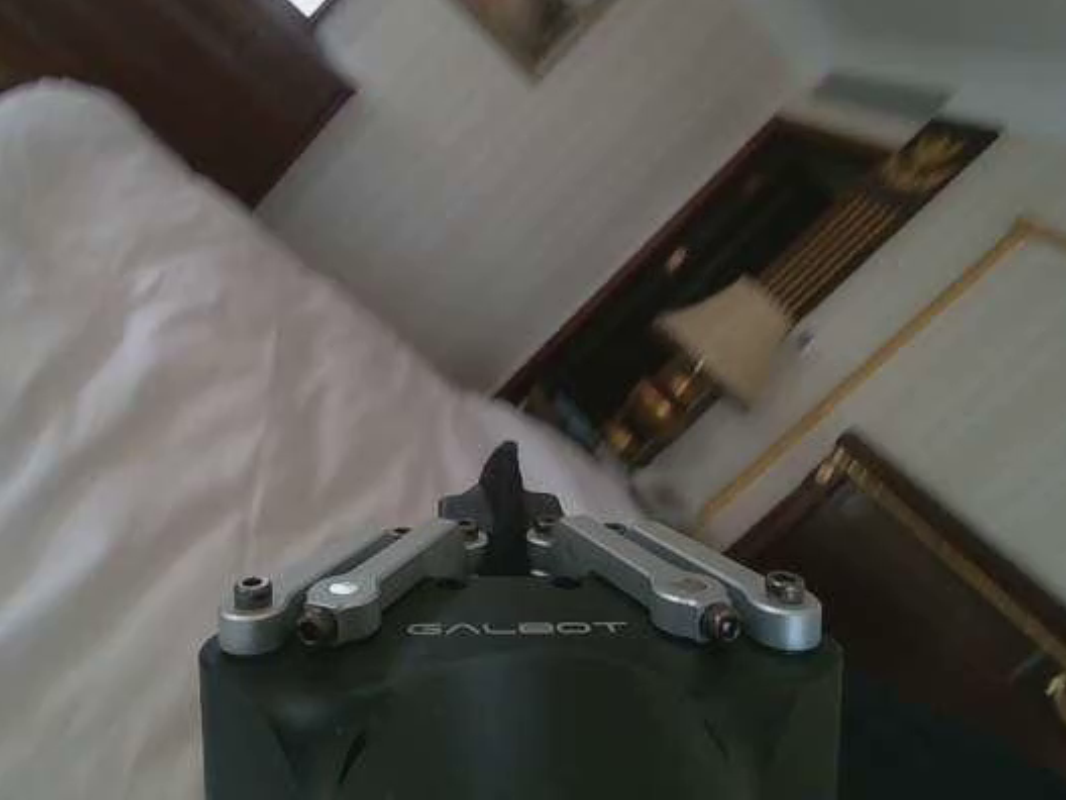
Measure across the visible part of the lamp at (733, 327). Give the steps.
True size ≈ 32.7 cm
Opposite edges: (700, 366), (765, 292)
Apparent size = √((765 - 700)² + (366 - 292)²) = 98 px
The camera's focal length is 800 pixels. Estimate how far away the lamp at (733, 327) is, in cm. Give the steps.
Depth = focal length × true size / apparent size = 800 × 32.7 / 98 = 266.9 cm
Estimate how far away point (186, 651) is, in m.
0.571
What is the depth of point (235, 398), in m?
0.909
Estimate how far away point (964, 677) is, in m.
1.716
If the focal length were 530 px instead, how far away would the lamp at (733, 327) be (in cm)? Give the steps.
Depth = focal length × true size / apparent size = 530 × 32.7 / 98 = 176.8 cm
